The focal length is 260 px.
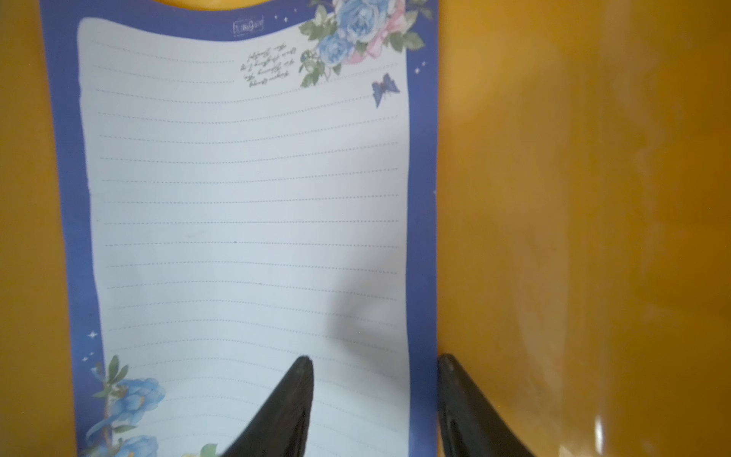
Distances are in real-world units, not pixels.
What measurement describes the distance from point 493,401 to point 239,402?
0.114 meters

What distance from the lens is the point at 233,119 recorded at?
119 millimetres

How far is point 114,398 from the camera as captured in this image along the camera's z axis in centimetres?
13.9

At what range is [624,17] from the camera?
2.98 inches

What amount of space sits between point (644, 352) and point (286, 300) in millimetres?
125

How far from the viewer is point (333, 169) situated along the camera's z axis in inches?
4.13

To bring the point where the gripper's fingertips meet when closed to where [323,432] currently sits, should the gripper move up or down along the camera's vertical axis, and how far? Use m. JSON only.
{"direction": "down", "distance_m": 0.033}

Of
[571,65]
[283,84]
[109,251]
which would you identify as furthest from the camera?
[109,251]

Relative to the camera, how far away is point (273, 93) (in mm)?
113

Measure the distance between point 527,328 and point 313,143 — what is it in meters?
0.103

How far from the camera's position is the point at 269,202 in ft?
0.376

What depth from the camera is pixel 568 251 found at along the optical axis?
0.083m

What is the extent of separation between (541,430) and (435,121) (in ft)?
0.350

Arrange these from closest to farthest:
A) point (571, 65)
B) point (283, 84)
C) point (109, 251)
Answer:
point (571, 65) < point (283, 84) < point (109, 251)

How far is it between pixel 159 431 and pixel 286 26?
0.661 feet

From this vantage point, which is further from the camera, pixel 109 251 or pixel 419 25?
pixel 109 251

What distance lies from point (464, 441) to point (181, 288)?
13.7cm

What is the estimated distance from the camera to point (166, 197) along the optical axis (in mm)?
128

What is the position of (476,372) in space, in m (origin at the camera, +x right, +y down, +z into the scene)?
(0.040, 0.049, 0.093)

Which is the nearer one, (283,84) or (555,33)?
(555,33)

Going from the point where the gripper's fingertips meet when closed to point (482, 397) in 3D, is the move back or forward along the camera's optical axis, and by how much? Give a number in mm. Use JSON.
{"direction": "back", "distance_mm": 22}

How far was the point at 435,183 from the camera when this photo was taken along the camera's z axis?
3.74 inches

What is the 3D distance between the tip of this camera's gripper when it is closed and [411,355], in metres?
0.017

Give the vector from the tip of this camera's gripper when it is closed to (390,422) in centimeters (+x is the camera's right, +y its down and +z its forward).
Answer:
(0.9, 2.2, 0.6)

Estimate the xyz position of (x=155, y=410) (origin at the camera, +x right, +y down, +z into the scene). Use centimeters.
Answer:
(-11.4, 9.2, 13.7)

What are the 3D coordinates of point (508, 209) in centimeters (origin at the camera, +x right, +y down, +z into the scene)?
(4.9, -0.6, 8.8)
